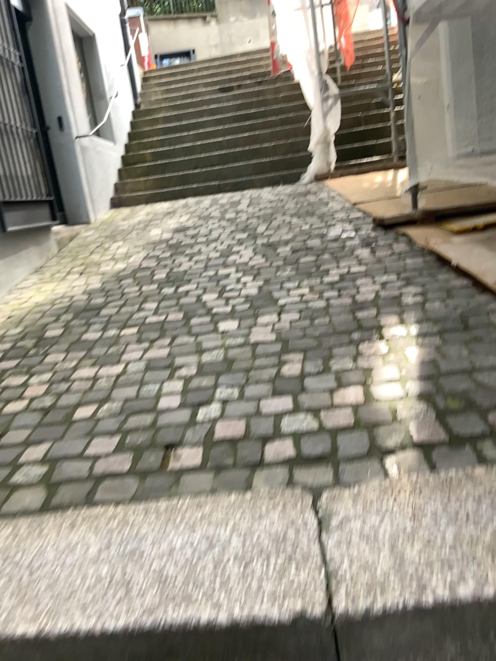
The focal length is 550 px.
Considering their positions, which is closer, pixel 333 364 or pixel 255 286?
pixel 333 364

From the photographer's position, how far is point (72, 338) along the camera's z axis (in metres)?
2.47

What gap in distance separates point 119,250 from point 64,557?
3.11 m

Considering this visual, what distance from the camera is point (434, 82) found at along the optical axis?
297 cm

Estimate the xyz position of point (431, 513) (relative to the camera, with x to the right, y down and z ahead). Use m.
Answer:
(0.37, 0.38, 1.11)

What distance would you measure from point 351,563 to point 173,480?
511 mm

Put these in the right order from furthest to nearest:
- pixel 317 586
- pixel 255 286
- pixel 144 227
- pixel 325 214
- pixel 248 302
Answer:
pixel 144 227, pixel 325 214, pixel 255 286, pixel 248 302, pixel 317 586

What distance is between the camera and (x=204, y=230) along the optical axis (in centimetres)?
427

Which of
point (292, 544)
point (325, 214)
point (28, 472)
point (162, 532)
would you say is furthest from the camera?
point (325, 214)

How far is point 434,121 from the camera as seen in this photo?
305 cm

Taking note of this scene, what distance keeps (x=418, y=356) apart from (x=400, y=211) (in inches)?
74.4

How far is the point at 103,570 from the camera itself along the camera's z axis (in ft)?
3.62

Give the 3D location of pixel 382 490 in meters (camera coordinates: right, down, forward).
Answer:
(0.29, 0.36, 1.20)

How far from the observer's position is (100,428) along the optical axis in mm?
1689

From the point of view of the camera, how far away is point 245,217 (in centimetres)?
441

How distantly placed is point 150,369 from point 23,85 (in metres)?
2.99

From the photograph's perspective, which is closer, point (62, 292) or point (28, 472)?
point (28, 472)

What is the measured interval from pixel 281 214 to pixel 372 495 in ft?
10.7

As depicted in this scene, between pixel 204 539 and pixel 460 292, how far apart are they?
155cm

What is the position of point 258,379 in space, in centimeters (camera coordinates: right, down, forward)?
(4, 18, 181)

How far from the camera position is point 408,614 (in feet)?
3.07

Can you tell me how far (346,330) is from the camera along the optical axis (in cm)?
210

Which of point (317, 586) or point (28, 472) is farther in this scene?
point (28, 472)
